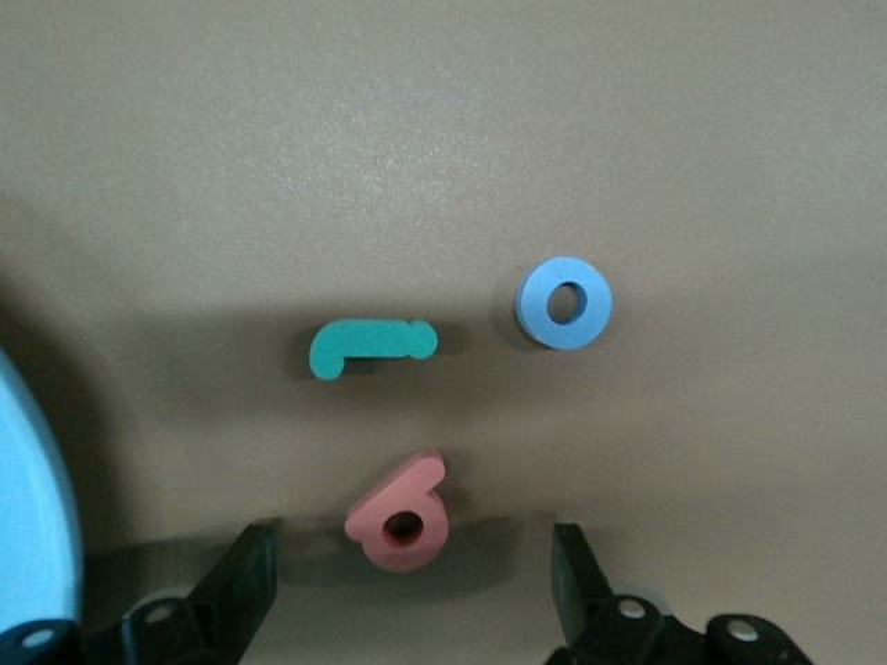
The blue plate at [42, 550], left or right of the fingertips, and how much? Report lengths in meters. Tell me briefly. Approximately 0.084m to the left.
